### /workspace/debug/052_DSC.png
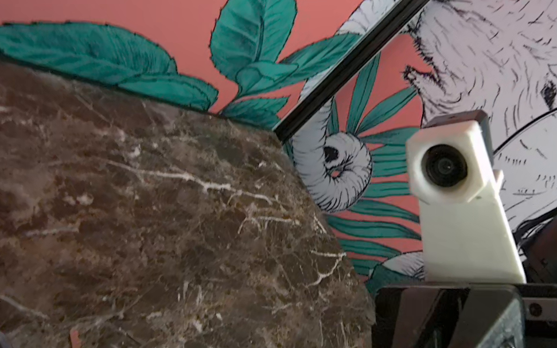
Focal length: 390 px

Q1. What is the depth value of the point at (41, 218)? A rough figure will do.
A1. 41cm

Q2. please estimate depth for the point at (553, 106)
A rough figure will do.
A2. 61cm

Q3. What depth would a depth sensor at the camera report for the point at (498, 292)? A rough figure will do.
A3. 15cm

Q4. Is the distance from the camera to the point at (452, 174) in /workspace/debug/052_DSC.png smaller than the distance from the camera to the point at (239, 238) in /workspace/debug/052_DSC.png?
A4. yes

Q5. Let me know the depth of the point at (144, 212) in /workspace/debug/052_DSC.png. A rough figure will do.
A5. 49cm

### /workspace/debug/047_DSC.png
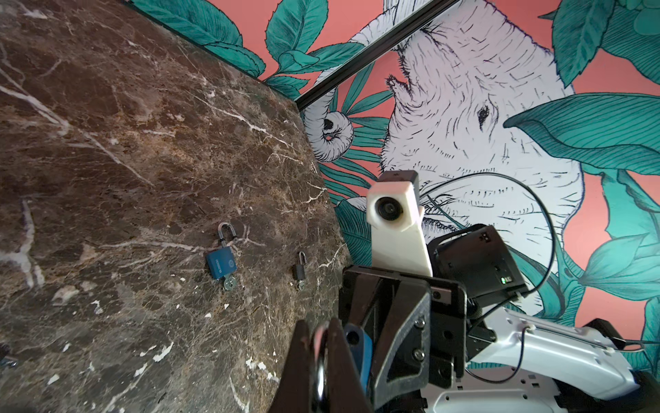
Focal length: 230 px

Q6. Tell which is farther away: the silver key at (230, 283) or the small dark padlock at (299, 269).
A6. the small dark padlock

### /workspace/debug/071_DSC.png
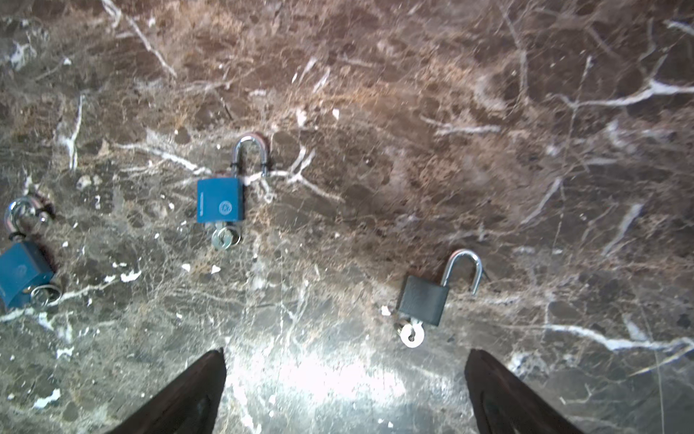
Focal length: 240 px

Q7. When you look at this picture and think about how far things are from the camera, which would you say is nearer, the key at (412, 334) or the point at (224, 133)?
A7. the key at (412, 334)

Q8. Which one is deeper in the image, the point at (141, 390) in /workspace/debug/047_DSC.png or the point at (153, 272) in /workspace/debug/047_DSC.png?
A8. the point at (153, 272) in /workspace/debug/047_DSC.png

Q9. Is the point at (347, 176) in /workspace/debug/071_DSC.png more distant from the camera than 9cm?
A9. yes

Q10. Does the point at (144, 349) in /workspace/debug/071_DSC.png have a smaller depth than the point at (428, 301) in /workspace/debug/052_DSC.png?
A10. no

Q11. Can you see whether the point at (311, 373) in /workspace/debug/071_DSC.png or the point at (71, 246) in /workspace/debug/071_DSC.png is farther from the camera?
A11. the point at (71, 246) in /workspace/debug/071_DSC.png

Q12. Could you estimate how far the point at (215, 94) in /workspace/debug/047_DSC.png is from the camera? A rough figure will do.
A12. 46cm

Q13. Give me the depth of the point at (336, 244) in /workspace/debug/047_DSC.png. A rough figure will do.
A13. 68cm

